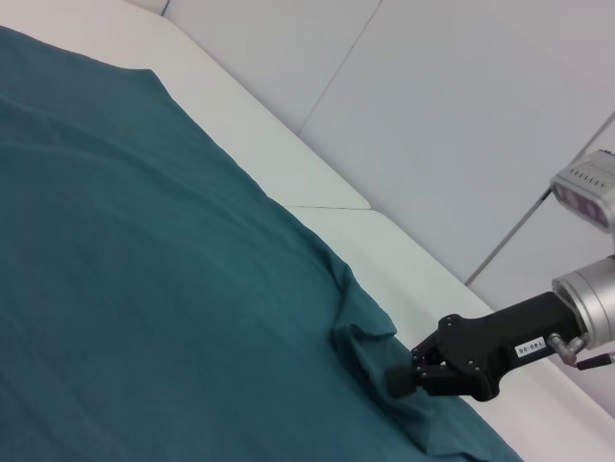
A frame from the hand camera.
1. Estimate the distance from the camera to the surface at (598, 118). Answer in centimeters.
74.5 centimetres.
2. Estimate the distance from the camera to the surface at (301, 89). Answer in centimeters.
99.5 centimetres.
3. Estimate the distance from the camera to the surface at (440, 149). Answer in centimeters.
86.1 centimetres.
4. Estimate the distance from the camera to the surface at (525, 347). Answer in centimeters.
41.7 centimetres.
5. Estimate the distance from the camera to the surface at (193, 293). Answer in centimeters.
43.2 centimetres.
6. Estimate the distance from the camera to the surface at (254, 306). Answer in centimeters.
46.5 centimetres.
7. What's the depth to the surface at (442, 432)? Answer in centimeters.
47.0 centimetres.
